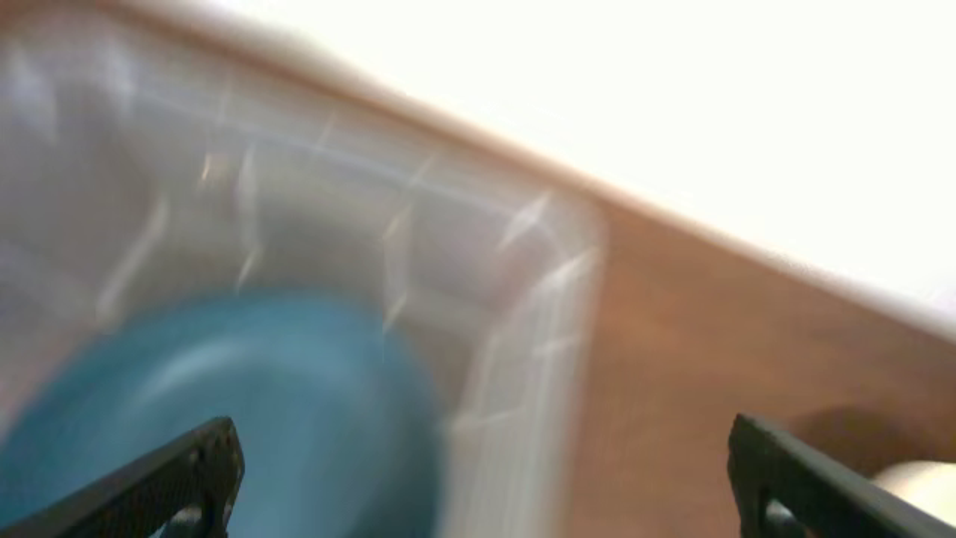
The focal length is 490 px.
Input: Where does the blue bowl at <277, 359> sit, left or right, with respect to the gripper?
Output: Left, no doubt.
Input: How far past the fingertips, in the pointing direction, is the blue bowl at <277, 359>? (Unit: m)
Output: Still 0.205 meters.
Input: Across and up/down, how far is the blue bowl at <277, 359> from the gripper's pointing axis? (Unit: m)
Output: It's 0.137 meters to the left and 0.125 meters down in the gripper's frame.
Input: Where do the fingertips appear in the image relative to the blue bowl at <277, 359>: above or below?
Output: In the image, the fingertips are below the blue bowl at <277, 359>.
